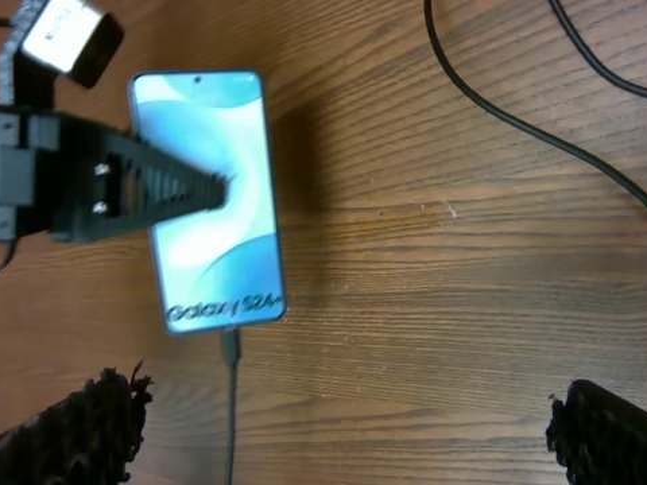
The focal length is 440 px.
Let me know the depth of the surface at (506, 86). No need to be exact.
Close to 10 inches.
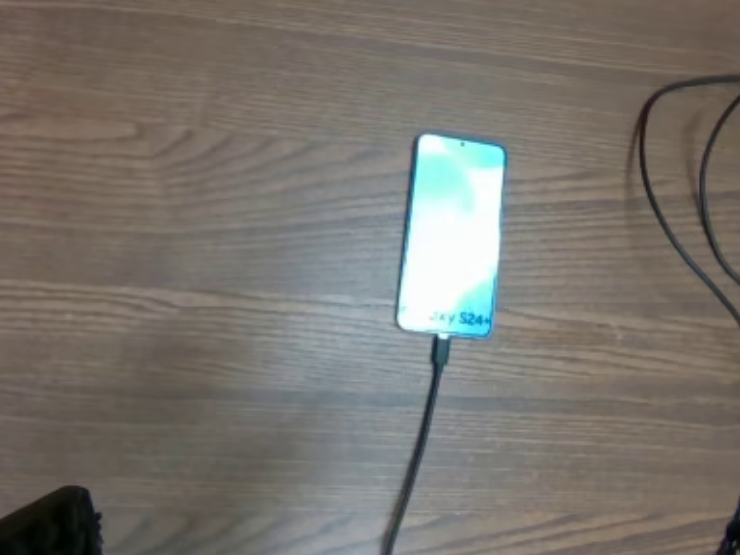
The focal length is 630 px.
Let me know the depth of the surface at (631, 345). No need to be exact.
Close to 20 inches.
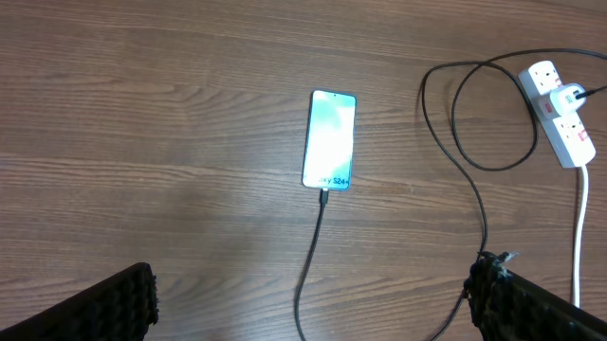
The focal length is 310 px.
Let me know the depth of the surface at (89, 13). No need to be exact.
Close to 18 inches.
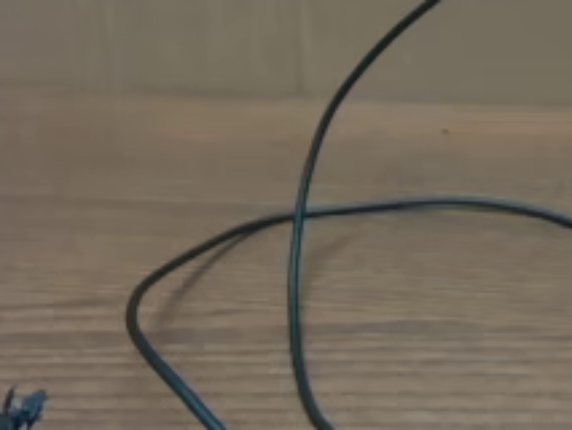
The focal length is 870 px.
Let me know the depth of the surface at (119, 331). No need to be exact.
Close to 17 inches.
